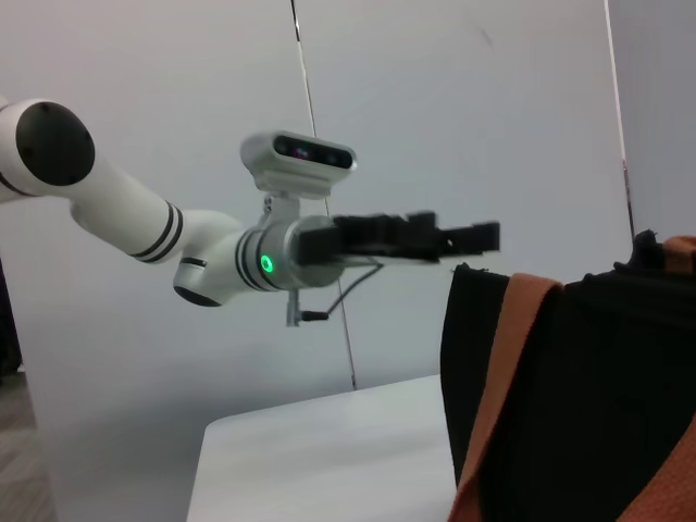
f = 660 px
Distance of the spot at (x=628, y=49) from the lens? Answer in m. Approximately 0.865 m.
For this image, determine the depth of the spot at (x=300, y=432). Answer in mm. The depth is 738 mm.
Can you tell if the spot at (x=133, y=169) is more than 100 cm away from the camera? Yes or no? no
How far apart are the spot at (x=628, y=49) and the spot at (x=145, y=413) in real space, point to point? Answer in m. Around 0.775 m, point to point.
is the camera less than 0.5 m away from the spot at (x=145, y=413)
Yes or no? no
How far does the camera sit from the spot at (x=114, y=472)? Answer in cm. Somewhere near 83.0 cm.
